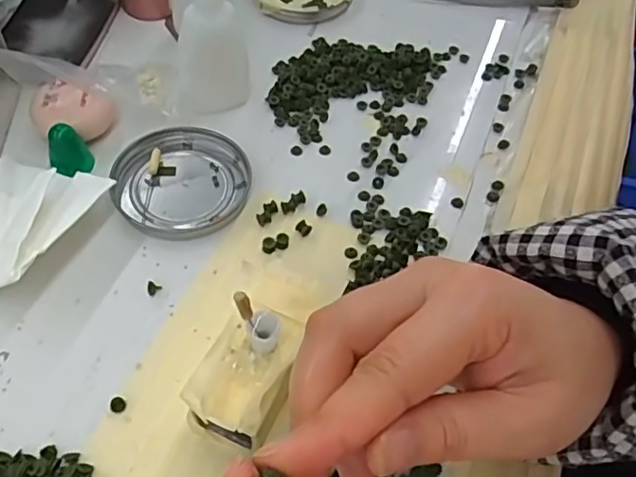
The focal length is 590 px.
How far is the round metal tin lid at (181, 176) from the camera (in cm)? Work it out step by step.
Edges: (109, 176), (252, 176)
True size: about 8.4 cm
Apparent size = 252 - 109 = 143 px
Depth = focal length * true size / apparent size = 590 * 8.4 / 143 = 34.7 cm
